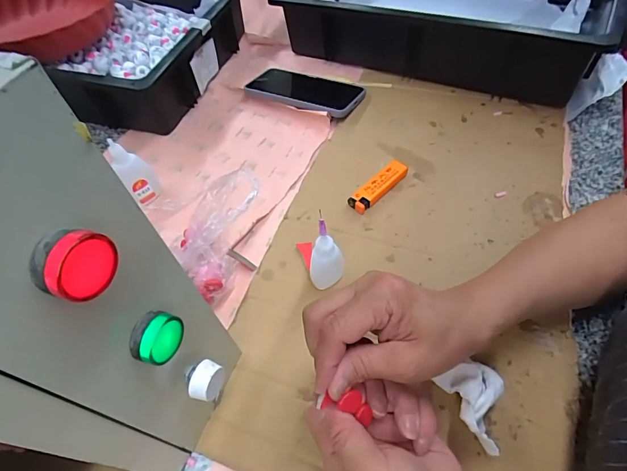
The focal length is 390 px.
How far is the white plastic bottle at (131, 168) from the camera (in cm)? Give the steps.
Endpoints: (109, 138), (153, 200)
Physical span ≈ 8.6 cm
Span in pixels = sqrt((153 - 109)^2 + (200 - 138)^2) = 76 px
Depth = focal length * physical span / span in pixels = 390 * 8.6 / 76 = 44.1 cm
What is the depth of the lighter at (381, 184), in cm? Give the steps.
Endpoints: (353, 208), (403, 163)
Physical span ≈ 7.6 cm
Span in pixels = sqrt((403 - 353)^2 + (208 - 163)^2) = 67 px
Depth = focal length * physical span / span in pixels = 390 * 7.6 / 67 = 44.2 cm
